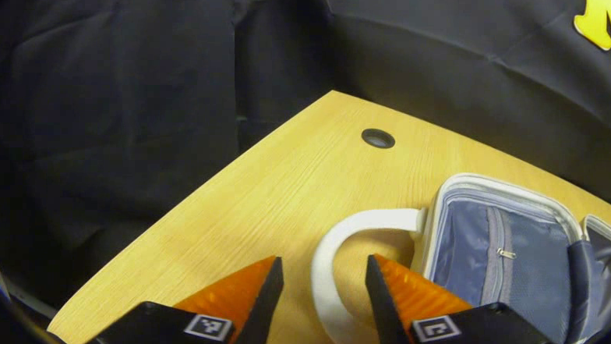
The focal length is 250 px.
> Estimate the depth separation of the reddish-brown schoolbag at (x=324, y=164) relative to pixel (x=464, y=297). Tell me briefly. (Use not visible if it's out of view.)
not visible
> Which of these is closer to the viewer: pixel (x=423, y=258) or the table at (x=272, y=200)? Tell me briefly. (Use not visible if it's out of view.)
Measured from the camera, the closer of pixel (x=423, y=258) and the table at (x=272, y=200) is pixel (x=423, y=258).
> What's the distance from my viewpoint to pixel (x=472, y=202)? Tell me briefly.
The estimated depth of pixel (x=472, y=202) from the camera is 19.1 centimetres.
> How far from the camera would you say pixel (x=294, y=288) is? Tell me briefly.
The camera sees pixel (x=294, y=288) at a depth of 17.1 centimetres.
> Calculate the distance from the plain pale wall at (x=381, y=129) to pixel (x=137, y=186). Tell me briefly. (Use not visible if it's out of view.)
not visible
